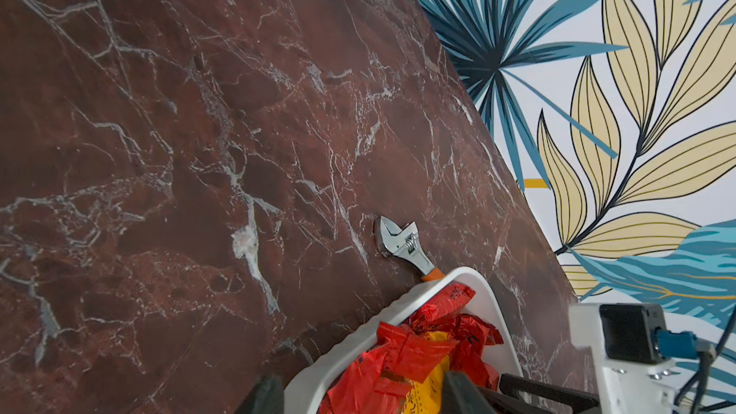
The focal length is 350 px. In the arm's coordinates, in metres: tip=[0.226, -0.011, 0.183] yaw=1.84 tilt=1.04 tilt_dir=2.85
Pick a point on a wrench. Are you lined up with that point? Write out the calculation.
Wrench: pixel (398, 243)
Where the gripper would land, going straight down: (172, 354)
Error right in the picture ≈ 0.195 m
Error up in the picture ≈ 0.090 m
Picture right, in the arm's axes = (cos(yaw), sin(yaw)) = (cos(1.84), sin(1.84)) = (-0.266, 0.964)
Picture up, in the arm's axes = (-sin(yaw), cos(yaw)) = (-0.964, -0.266)
Move = error right × picture right + error up × picture up = 0.195 × (-0.266, 0.964) + 0.090 × (-0.964, -0.266) = (-0.139, 0.164) m
Goal = tip + move = (0.226, -0.011) + (-0.139, 0.164) = (0.087, 0.153) m
Length of the move = √((-0.139)² + 0.164²) = 0.215 m
Lined up (within 0.02 m)? 0.215 ≥ 0.02, so no
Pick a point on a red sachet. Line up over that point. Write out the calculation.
Red sachet: pixel (446, 303)
Where the gripper would land, going straight down: (172, 354)
Error right in the picture ≈ 0.207 m
Error up in the picture ≈ 0.033 m
Picture right, in the arm's axes = (cos(yaw), sin(yaw)) = (cos(1.84), sin(1.84)) = (-0.266, 0.964)
Picture up, in the arm's axes = (-sin(yaw), cos(yaw)) = (-0.964, -0.266)
Move = error right × picture right + error up × picture up = 0.207 × (-0.266, 0.964) + 0.033 × (-0.964, -0.266) = (-0.087, 0.191) m
Goal = tip + move = (0.226, -0.011) + (-0.087, 0.191) = (0.139, 0.180) m
Length of the move = √((-0.087)² + 0.191²) = 0.210 m
Lined up before the move (within 0.02 m)? 0.210 ≥ 0.02, so no
